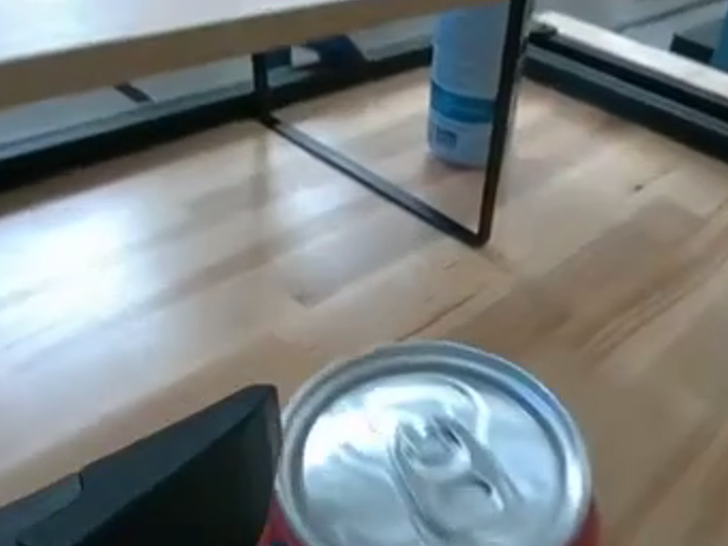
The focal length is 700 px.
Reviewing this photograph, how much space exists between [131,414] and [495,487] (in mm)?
210

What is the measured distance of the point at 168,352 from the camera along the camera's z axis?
0.318 metres

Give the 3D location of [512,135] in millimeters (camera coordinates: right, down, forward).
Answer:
(109, -100, 500)

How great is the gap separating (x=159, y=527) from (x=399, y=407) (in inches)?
2.32

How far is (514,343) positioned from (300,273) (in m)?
0.116

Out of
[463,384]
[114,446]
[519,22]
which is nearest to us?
[463,384]

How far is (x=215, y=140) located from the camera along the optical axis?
48.1 centimetres

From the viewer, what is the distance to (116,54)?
8.01 inches

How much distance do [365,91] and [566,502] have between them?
47.9 centimetres

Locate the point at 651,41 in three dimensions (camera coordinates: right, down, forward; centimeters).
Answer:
(140.8, -113.9, 325.3)

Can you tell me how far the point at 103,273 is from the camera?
363 mm

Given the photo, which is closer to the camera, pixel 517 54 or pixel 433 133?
pixel 517 54

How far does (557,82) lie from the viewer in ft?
1.890

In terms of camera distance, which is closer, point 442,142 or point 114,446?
point 114,446

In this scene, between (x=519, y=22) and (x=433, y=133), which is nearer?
(x=519, y=22)

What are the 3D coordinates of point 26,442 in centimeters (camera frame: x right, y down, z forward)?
(-12.4, 6.4, 27.9)

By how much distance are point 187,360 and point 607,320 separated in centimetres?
20.0

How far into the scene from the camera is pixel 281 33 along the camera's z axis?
0.234m

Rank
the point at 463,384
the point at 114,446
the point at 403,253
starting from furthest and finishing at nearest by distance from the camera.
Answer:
1. the point at 403,253
2. the point at 114,446
3. the point at 463,384

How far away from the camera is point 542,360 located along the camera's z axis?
314mm

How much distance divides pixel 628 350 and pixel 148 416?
214 millimetres

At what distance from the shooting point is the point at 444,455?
119 mm

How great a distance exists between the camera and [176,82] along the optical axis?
50.6 centimetres
